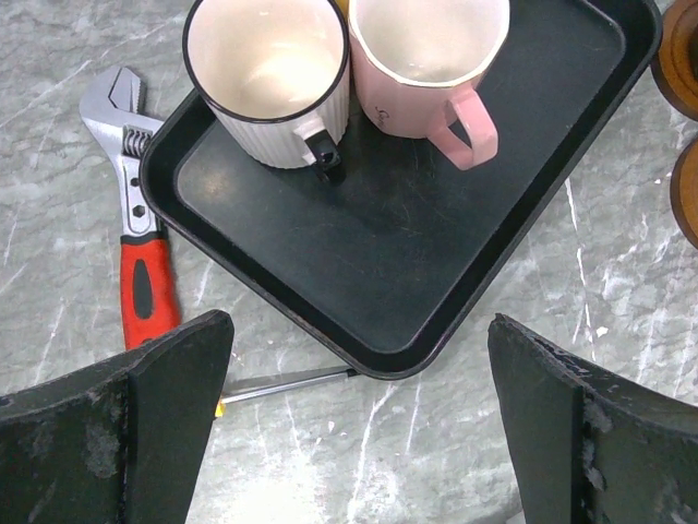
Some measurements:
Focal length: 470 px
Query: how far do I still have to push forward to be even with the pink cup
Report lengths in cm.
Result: 19.4
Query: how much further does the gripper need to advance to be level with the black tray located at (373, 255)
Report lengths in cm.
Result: 13.8
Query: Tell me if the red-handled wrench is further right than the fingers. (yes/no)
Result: no
